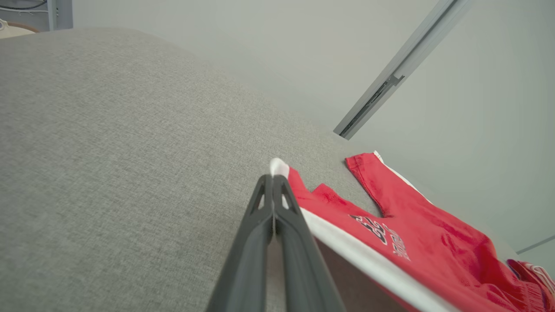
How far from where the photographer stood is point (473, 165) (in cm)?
74.5

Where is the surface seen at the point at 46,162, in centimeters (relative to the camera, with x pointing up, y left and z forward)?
(0.4, 15.5, 13.3)

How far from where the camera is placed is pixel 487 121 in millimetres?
651

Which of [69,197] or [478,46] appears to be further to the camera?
[478,46]

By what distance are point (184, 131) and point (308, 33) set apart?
0.561 m

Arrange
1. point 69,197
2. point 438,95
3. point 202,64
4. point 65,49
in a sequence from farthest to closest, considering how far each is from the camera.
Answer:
point 438,95
point 202,64
point 65,49
point 69,197

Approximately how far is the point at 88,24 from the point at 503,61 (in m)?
1.290

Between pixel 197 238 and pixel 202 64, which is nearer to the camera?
pixel 197 238

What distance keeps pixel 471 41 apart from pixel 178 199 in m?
0.802

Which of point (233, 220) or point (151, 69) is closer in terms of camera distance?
point (233, 220)

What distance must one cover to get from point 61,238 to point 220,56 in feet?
2.287

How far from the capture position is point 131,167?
0.159 m

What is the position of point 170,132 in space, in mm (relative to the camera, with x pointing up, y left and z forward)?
(33, 103, 199)

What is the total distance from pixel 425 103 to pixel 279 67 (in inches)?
18.91

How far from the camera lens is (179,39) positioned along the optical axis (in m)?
0.661

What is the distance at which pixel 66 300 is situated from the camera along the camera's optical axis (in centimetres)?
9.9

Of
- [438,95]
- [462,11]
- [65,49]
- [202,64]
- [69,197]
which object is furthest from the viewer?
[438,95]

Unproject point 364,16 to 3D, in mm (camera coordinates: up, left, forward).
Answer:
(413, -235, 559)

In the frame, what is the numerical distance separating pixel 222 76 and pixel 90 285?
33.5 centimetres

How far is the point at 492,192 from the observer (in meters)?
0.791

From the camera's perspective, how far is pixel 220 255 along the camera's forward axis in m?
0.147

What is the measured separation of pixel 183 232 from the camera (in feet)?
0.477

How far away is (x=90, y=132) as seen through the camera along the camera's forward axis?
0.162 meters
